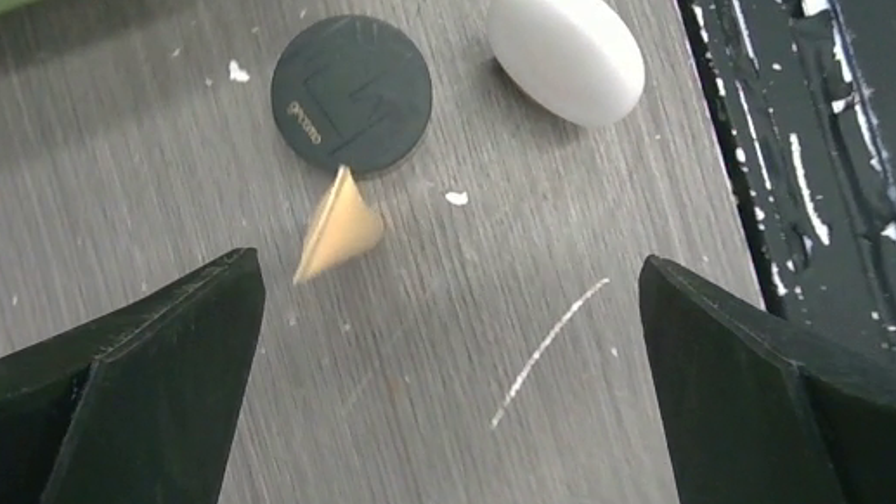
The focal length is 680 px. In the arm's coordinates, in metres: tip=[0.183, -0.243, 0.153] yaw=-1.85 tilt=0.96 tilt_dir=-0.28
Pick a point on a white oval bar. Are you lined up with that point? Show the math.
White oval bar: at (564, 51)
Where the gripper would land if lowered straight down: (452, 256)
Gap right in the image ≈ 0.035 m
Gap up in the image ≈ 0.066 m
Image right, in the arm's axes = (cos(yaw), sin(yaw)) = (cos(-1.85), sin(-1.85)) = (-0.276, -0.961)
Image up, in the arm's axes = (-sin(yaw), cos(yaw)) = (0.961, -0.276)
Move = gap right · image right + gap up · image up = 0.035 · (-0.276, -0.961) + 0.066 · (0.961, -0.276) = (0.054, -0.052) m
Goal = tip + move = (0.183, -0.243) + (0.054, -0.052) = (0.237, -0.295) m
Length of the move = √(0.054² + (-0.052)²) = 0.075 m
Lined up (within 0.02 m)? 0.075 ≥ 0.02, so no
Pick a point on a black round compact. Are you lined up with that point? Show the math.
Black round compact: at (350, 94)
Where the gripper would land if lowered straight down: (452, 256)
Gap right in the image ≈ -0.039 m
Gap up in the image ≈ 0.062 m
Image right, in the arm's axes = (cos(yaw), sin(yaw)) = (cos(-1.85), sin(-1.85)) = (-0.276, -0.961)
Image up, in the arm's axes = (-sin(yaw), cos(yaw)) = (0.961, -0.276)
Move = gap right · image right + gap up · image up = -0.039 · (-0.276, -0.961) + 0.062 · (0.961, -0.276) = (0.070, 0.020) m
Goal = tip + move = (0.183, -0.243) + (0.070, 0.020) = (0.253, -0.223) m
Length of the move = √(0.070² + 0.020²) = 0.073 m
Lined up (within 0.02 m)? 0.073 ≥ 0.02, so no
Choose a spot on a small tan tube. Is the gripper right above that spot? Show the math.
Small tan tube: at (340, 226)
Where the gripper would land if lowered straight down: (452, 256)
Gap right in the image ≈ -0.028 m
Gap up in the image ≈ 0.010 m
Image right, in the arm's axes = (cos(yaw), sin(yaw)) = (cos(-1.85), sin(-1.85)) = (-0.276, -0.961)
Image up, in the arm's axes = (-sin(yaw), cos(yaw)) = (0.961, -0.276)
Move = gap right · image right + gap up · image up = -0.028 · (-0.276, -0.961) + 0.010 · (0.961, -0.276) = (0.017, 0.024) m
Goal = tip + move = (0.183, -0.243) + (0.017, 0.024) = (0.200, -0.219) m
Length of the move = √(0.017² + 0.024²) = 0.029 m
Lined up (within 0.02 m)? 0.029 ≥ 0.02, so no
